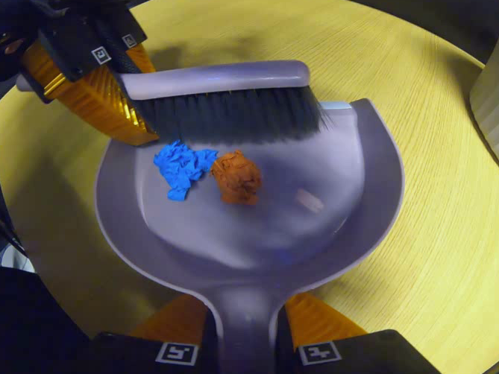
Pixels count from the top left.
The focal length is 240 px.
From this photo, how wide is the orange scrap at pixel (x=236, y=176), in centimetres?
Roughly 3.2 cm.

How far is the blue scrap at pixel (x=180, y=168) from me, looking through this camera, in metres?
Roughly 0.171 m.

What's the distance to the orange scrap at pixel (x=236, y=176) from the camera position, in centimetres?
Roughly 16.5 cm.

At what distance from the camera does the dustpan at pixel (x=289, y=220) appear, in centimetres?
Roughly 15.7 cm.

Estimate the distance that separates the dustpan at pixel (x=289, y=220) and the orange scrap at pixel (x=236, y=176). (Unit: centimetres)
Roughly 4.9 cm.

